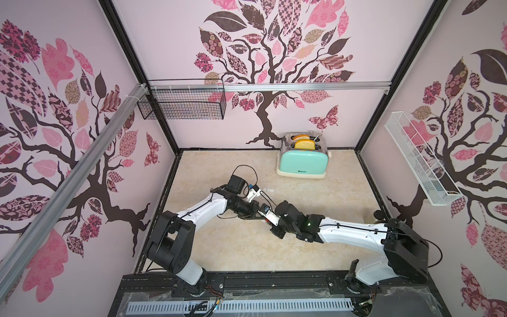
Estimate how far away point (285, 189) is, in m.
1.052
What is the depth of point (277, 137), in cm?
121.9
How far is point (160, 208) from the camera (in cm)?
103.6
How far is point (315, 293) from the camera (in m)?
0.735
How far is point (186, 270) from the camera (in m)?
0.541
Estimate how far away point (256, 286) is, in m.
0.763
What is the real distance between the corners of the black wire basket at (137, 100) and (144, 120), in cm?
8.6
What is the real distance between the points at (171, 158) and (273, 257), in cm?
87.2
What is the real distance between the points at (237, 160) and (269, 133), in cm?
25.7
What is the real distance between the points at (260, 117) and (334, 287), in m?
0.887
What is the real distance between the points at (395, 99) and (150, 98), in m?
1.215
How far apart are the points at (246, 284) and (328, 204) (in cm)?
53.9
